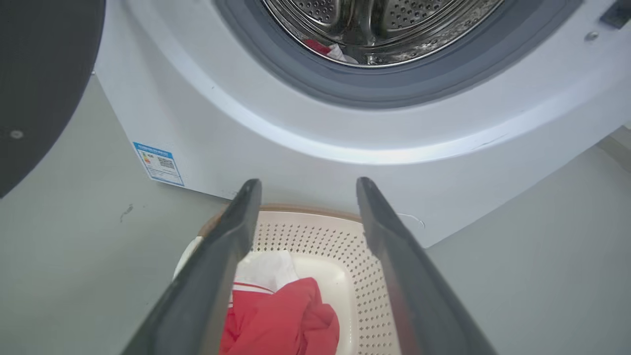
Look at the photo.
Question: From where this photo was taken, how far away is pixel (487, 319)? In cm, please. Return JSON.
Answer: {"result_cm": 48.3}

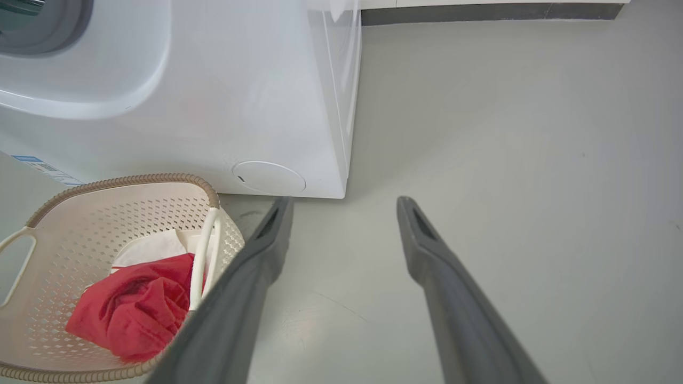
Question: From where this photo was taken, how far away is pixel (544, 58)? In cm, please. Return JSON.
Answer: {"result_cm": 60.4}

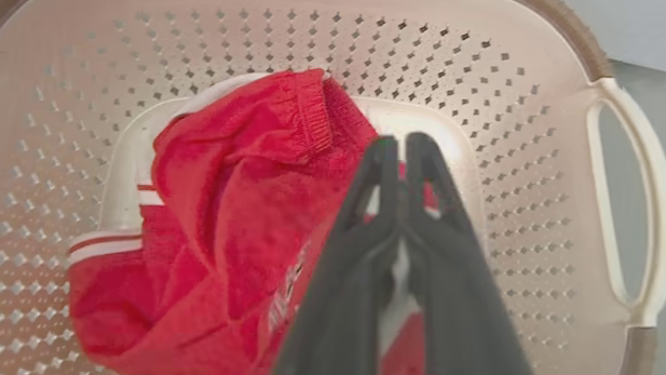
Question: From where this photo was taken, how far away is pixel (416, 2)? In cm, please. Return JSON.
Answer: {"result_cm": 27.7}

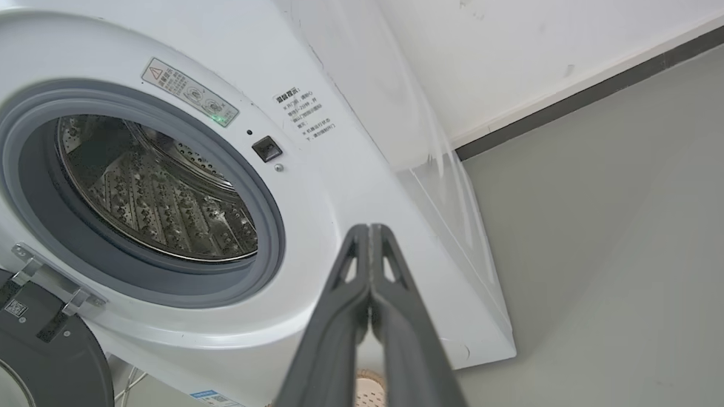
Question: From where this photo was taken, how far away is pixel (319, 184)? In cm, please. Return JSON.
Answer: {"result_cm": 35.8}

